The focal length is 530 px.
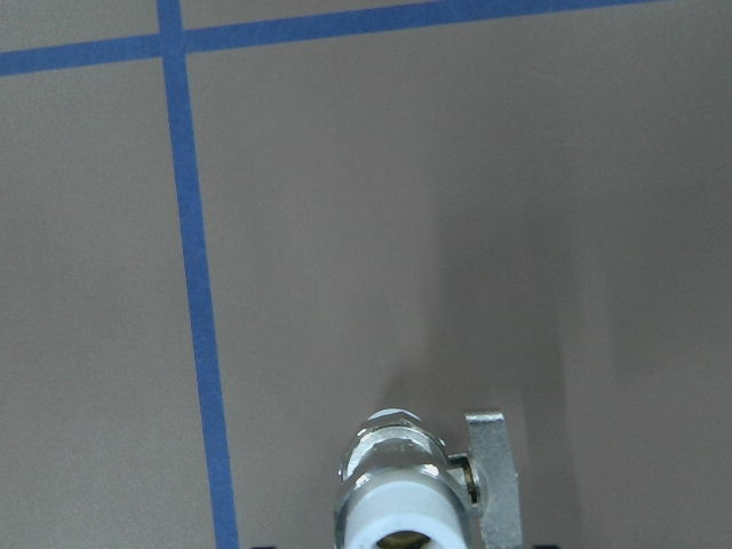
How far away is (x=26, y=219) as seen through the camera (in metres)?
0.235

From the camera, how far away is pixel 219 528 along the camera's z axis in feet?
0.788

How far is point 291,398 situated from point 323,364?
2.1cm

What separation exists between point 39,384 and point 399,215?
179 millimetres

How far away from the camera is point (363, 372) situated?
0.772 feet

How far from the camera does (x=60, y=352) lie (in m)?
0.238

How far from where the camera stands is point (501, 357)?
23.4 centimetres

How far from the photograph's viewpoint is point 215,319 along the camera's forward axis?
235mm

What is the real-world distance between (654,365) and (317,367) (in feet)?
0.486

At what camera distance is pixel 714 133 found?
22.7 cm

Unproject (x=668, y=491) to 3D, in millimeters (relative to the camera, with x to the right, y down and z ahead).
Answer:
(134, 95, 235)

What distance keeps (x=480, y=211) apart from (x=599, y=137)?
0.059 meters

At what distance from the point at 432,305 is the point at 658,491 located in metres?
0.130

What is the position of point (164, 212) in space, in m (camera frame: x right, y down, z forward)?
(-0.089, -0.028, 0.234)

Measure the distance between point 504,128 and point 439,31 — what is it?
50mm

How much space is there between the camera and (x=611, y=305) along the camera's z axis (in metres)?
0.231

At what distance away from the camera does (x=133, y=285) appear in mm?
235

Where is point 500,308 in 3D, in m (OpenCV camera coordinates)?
(0.059, 0.014, 0.233)
